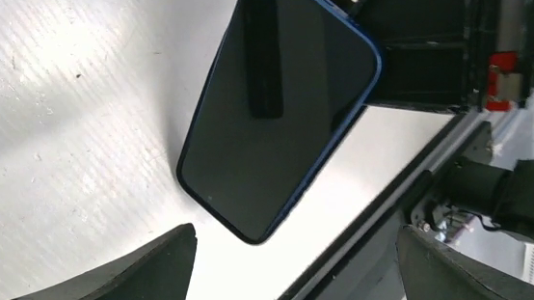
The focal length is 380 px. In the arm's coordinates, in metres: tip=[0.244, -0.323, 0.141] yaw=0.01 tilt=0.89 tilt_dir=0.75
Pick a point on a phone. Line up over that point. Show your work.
Phone: at (294, 73)
Spot straight below the gripper: (162, 167)
Error right in the picture ≈ 0.024 m
Error up in the picture ≈ 0.059 m
Picture right, in the arm's axes = (cos(yaw), sin(yaw)) = (cos(0.01), sin(0.01)) = (1.000, 0.010)
Picture up, in the arm's axes = (-sin(yaw), cos(yaw)) = (-0.010, 1.000)
Move = error right · picture right + error up · picture up = 0.024 · (1.000, 0.010) + 0.059 · (-0.010, 1.000) = (0.023, 0.059) m
New position = tip + move = (0.244, -0.323) + (0.023, 0.059) = (0.267, -0.264) m
Distance to move = √(0.023² + 0.059²) = 0.063 m
Already lined up (within 0.02 m)? 0.063 ≥ 0.02, so no
